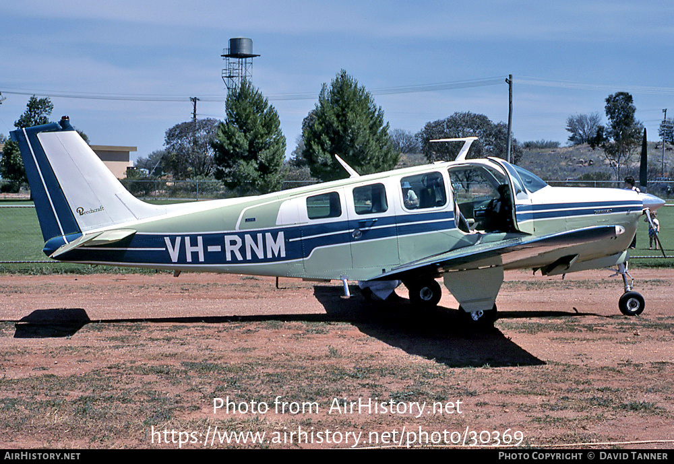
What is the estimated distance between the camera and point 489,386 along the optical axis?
23.6 ft

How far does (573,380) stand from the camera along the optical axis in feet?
24.3

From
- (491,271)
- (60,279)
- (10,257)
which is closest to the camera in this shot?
(491,271)

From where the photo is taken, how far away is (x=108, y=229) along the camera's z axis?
32.1 ft

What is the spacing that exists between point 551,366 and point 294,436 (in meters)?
3.90

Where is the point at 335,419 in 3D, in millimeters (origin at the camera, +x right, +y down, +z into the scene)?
(-10, 1862, 6133)

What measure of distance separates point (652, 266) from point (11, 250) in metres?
18.9

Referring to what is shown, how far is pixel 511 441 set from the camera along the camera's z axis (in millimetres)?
5578

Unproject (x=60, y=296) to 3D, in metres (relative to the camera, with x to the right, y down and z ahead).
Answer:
(-5.58, 1.30, 12.49)

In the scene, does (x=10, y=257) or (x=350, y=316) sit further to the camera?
(x=10, y=257)

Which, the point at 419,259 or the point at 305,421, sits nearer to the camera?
the point at 305,421

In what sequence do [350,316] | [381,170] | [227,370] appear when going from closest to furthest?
[227,370], [350,316], [381,170]

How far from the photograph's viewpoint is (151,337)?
31.0 feet

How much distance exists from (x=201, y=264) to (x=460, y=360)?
4273 millimetres

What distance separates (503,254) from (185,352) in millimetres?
4606

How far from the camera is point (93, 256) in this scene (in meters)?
9.54

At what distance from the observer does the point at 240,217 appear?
9.84 metres

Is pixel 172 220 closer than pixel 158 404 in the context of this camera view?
No

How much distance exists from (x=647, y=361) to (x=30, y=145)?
9501 millimetres

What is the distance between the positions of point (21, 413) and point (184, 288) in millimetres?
7423

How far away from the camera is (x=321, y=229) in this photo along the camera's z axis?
9.88 metres

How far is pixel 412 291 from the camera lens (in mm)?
10680

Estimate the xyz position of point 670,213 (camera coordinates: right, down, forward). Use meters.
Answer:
(20.73, -1.17, 38.53)
